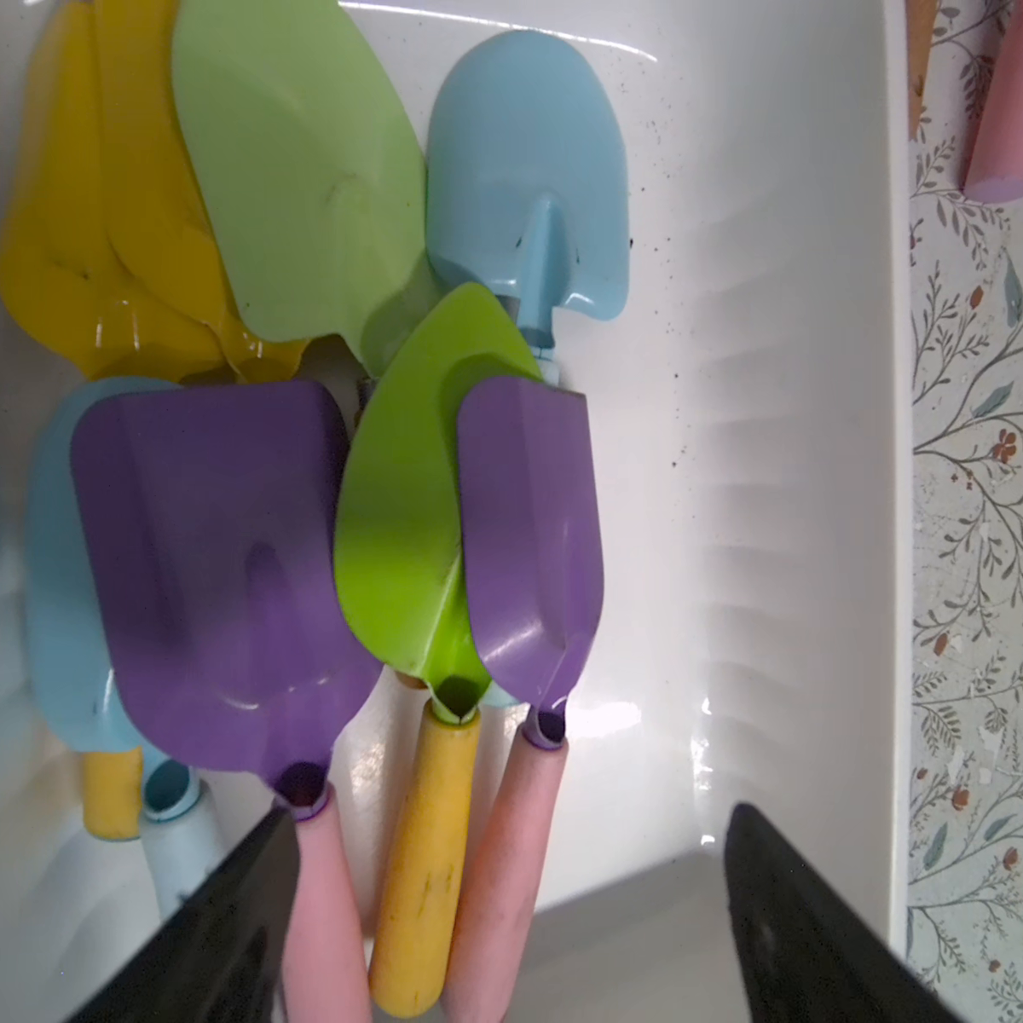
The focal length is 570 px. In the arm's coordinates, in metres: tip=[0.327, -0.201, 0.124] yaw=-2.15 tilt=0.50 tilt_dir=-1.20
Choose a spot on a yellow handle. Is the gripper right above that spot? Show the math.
Yellow handle: at (432, 829)
Where the gripper would land: (437, 695)
Offset right in the picture ≈ 0.000 m
Offset up in the picture ≈ -0.038 m
Picture right, in the arm's axes = (cos(yaw), sin(yaw)) = (cos(-2.15), sin(-2.15)) = (-0.547, -0.837)
Picture up, in the arm's axes = (-sin(yaw), cos(yaw)) = (0.837, -0.547)
Move = offset right × picture right + offset up × picture up = 0.000 × (-0.547, -0.837) + (-0.038) × (0.837, -0.547) = (-0.032, 0.021) m
Goal = tip + move = (0.327, -0.201) + (-0.032, 0.021) = (0.295, -0.180) m
Length of the move = √((-0.032)² + 0.021²) = 0.038 m
Lined up (within 0.02 m)? 0.038 ≥ 0.02, so no
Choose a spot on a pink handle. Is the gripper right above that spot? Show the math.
Pink handle: at (505, 868)
Where the gripper would land: (437, 695)
Offset right in the picture ≈ 0.023 m
Offset up in the picture ≈ -0.057 m
Picture right, in the arm's axes = (cos(yaw), sin(yaw)) = (cos(-2.15), sin(-2.15)) = (-0.547, -0.837)
Picture up, in the arm's axes = (-sin(yaw), cos(yaw)) = (0.837, -0.547)
Move = offset right × picture right + offset up × picture up = 0.023 × (-0.547, -0.837) + (-0.057) × (0.837, -0.547) = (-0.060, 0.012) m
Goal = tip + move = (0.327, -0.201) + (-0.060, 0.012) = (0.267, -0.189) m
Length of the move = √((-0.060)² + 0.012²) = 0.061 m
Lined up (within 0.02 m)? 0.061 ≥ 0.02, so no
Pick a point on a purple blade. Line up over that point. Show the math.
Purple blade: at (534, 569)
Where the gripper would land: (437, 695)
Offset right in the picture ≈ 0.026 m
Offset up in the picture ≈ 0.031 m
Picture right, in the arm's axes = (cos(yaw), sin(yaw)) = (cos(-2.15), sin(-2.15)) = (-0.547, -0.837)
Picture up, in the arm's axes = (-sin(yaw), cos(yaw)) = (0.837, -0.547)
Move = offset right × picture right + offset up × picture up = 0.026 × (-0.547, -0.837) + 0.031 × (0.837, -0.547) = (0.012, -0.039) m
Goal = tip + move = (0.327, -0.201) + (0.012, -0.039) = (0.339, -0.240) m
Length of the move = √(0.012² + (-0.039)²) = 0.041 m
Lined up to begin with (within 0.02 m)? 0.041 ≥ 0.02, so no
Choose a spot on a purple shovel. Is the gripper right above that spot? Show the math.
Purple shovel: at (205, 471)
Where the gripper would land: (437, 695)
Offset right in the picture ≈ -0.053 m
Offset up in the picture ≈ 0.056 m
Picture right, in the arm's axes = (cos(yaw), sin(yaw)) = (cos(-2.15), sin(-2.15)) = (-0.547, -0.837)
Picture up, in the arm's axes = (-sin(yaw), cos(yaw)) = (0.837, -0.547)
Move = offset right × picture right + offset up × picture up = -0.053 × (-0.547, -0.837) + 0.056 × (0.837, -0.547) = (0.076, 0.014) m
Goal = tip + move = (0.327, -0.201) + (0.076, 0.014) = (0.403, -0.187) m
Length of the move = √(0.076² + 0.014²) = 0.077 m
Lined up (within 0.02 m)? 0.077 ≥ 0.02, so no
